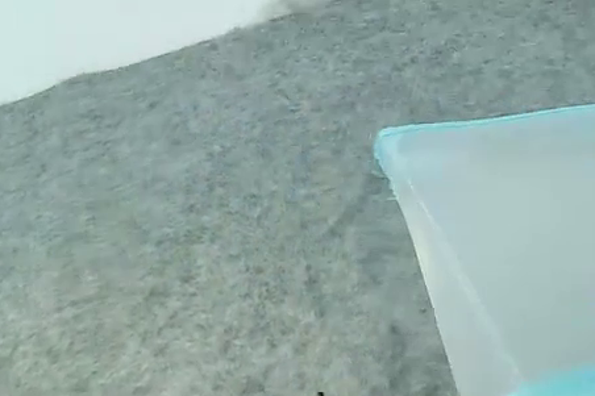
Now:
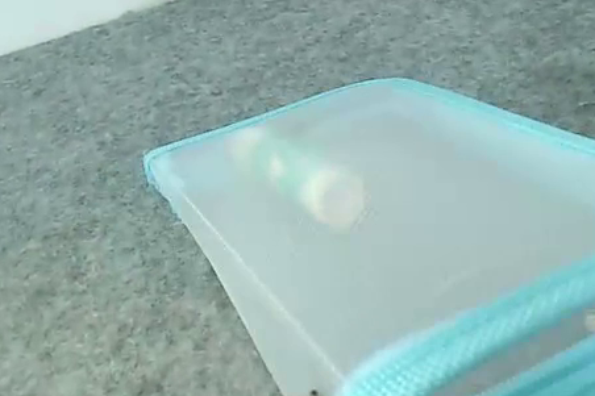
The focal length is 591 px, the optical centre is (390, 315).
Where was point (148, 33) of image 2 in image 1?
[254, 50]
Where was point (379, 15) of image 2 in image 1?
[474, 35]
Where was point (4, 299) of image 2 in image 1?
[122, 298]
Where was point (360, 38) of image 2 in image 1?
[454, 59]
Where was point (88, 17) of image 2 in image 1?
[197, 33]
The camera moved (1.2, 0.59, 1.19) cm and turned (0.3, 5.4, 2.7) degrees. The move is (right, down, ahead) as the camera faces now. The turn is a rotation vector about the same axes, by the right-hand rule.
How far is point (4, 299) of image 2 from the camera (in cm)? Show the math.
Match in image 1: (122, 298)
Lens distortion: small
Corrected for the turn = (122, 298) rotated by (-0.3, -5.4, -2.7) degrees = (51, 315)
Shift in x = 51 - 4 = 47 px
Pixels from centre = 51 - 390 = -339 px
Depth = (focal length * move right - pixels from centre * move ahead) / shift = (591 * 1.2 - (-339) * 1.19) / 47 = (709.2 - (-403.41)) / 47 = 1112.61 / 47 = 23.7 cm
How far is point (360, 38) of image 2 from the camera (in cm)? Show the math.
Match in image 1: (454, 59)
Lens distortion: small
Corrected for the turn = (454, 59) rotated by (-0.3, -5.4, -2.7) degrees = (386, 62)
Shift in x = 386 - 360 = 26 px
Pixels from centre = 386 - 390 = -4 px
Depth = (focal length * move right - pixels from centre * move ahead) / shift = (591 * 1.2 - (-4) * 1.19) / 26 = (709.2 - (-4.76)) / 26 = 713.96 / 26 = 27.5 cm
